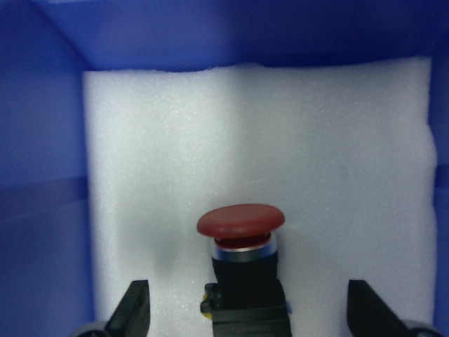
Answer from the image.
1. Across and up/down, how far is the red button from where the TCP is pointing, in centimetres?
Left: 0.7 cm, up: 3.9 cm
